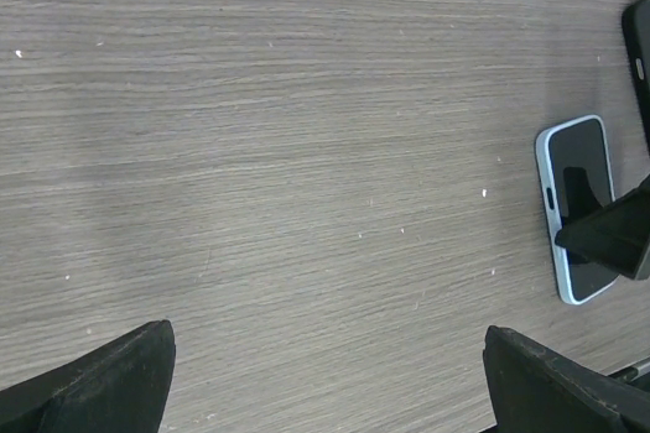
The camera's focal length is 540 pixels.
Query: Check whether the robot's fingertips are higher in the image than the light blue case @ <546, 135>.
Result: No.
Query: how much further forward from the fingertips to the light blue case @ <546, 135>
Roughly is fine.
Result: Approximately 27 centimetres.
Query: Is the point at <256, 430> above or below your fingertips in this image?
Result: The point at <256, 430> appears below the fingertips in the image.
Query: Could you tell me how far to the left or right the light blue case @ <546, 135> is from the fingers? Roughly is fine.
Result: Maybe 17 centimetres to the right.
